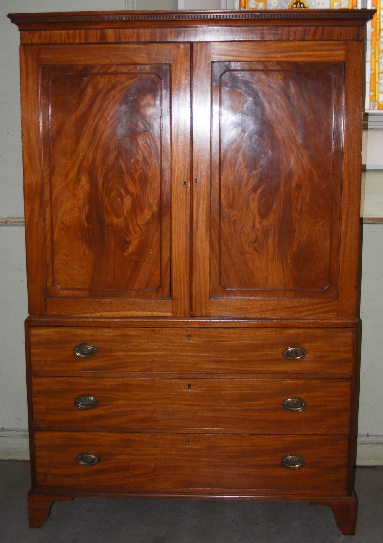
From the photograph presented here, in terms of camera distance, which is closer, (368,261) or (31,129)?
(31,129)

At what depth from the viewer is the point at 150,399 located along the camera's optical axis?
2092mm

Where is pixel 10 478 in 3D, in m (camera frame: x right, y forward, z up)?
(-0.95, 2.58, -1.09)

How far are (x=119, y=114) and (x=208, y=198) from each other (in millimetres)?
494

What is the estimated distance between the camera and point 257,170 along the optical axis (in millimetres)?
1987

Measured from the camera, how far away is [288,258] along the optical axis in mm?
2041

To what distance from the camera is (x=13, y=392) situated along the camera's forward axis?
2781mm

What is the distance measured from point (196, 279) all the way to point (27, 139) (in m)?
0.91

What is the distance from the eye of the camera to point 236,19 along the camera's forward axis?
1.89m

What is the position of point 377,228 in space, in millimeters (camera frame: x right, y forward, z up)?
(988, 2609, 231)

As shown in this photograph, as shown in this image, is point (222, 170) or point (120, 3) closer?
point (222, 170)

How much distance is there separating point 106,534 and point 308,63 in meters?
2.15

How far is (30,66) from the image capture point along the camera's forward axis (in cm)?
199

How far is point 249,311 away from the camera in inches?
81.2

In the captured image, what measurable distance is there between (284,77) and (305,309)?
0.94m

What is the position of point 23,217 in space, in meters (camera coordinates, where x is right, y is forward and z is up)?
(-0.90, 2.63, 0.29)

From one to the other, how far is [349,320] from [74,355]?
1173mm

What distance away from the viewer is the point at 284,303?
6.75 feet

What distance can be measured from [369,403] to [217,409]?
43.1 inches

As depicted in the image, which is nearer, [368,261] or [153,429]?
[153,429]

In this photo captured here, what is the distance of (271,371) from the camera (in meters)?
2.07
